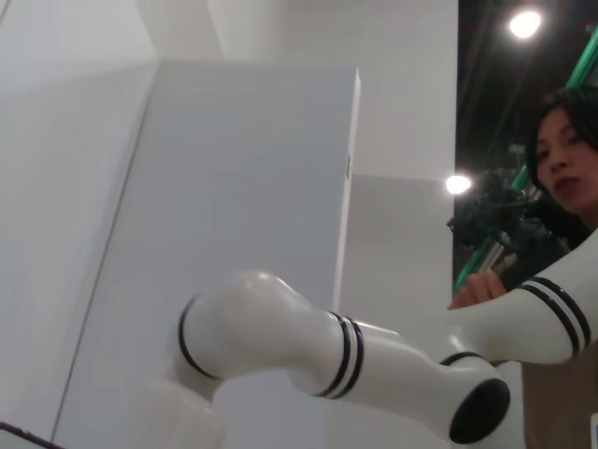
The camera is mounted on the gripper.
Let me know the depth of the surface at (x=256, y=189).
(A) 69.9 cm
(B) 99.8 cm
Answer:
B
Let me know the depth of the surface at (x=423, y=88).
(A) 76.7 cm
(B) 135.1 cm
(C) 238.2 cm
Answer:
C
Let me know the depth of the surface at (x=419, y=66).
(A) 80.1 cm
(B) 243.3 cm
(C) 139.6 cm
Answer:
B
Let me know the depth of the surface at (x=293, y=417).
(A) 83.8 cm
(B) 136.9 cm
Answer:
A
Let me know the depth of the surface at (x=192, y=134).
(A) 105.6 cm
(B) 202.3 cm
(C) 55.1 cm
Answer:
A
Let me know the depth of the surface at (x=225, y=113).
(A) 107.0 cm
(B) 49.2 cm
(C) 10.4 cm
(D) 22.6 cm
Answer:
A
